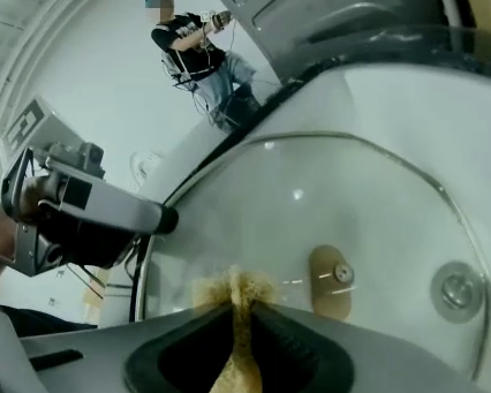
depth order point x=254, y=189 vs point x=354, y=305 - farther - Point x=254, y=189.
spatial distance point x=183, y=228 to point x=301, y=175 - 154 mm.
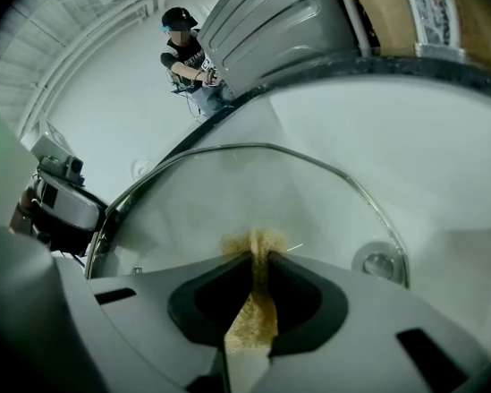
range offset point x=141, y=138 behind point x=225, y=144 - 1403 mm.
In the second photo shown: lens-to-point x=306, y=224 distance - 154 mm.
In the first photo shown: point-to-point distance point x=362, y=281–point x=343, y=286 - 39 mm.
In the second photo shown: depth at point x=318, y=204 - 158 mm.
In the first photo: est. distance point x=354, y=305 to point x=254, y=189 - 160 mm.
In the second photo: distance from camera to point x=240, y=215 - 178 mm.
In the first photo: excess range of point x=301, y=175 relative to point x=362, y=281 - 60 mm.
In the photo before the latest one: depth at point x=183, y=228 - 202 mm.
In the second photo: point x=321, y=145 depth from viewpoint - 157 mm.
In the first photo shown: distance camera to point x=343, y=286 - 121 mm.
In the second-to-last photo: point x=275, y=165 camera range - 203 mm.
